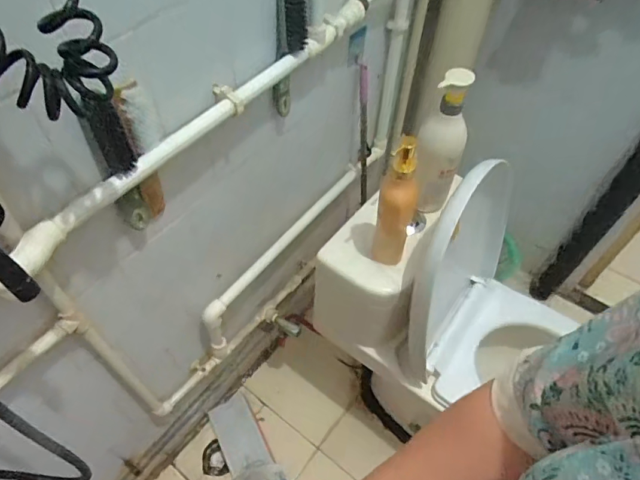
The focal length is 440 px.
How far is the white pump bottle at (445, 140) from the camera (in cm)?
76.1
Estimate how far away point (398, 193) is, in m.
0.683
